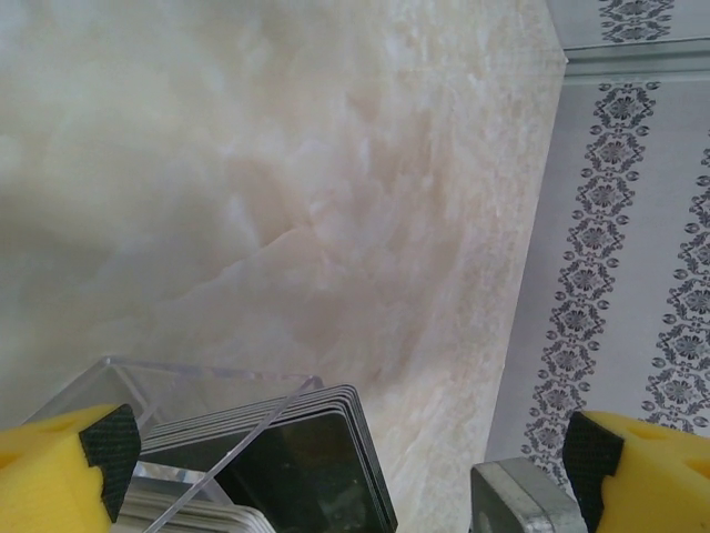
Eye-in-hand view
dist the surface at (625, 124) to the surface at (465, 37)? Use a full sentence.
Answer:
The distance separating the surface at (625, 124) and the surface at (465, 37) is roughly 42.4 centimetres.
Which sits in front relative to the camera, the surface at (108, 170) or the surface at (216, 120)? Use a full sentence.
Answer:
Of the surface at (108, 170) and the surface at (216, 120), the one in front from the camera's view is the surface at (108, 170).
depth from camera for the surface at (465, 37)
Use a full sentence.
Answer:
The camera is separated from the surface at (465, 37) by 29.2 centimetres.
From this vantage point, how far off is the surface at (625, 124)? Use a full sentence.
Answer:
The camera's distance to the surface at (625, 124) comes out to 58.9 centimetres.
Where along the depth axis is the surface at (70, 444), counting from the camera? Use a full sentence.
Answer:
From the lens, the surface at (70, 444) is about 7.3 centimetres away.
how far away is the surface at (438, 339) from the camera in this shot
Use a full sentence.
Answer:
The distance between the lens and the surface at (438, 339) is 36.6 centimetres.
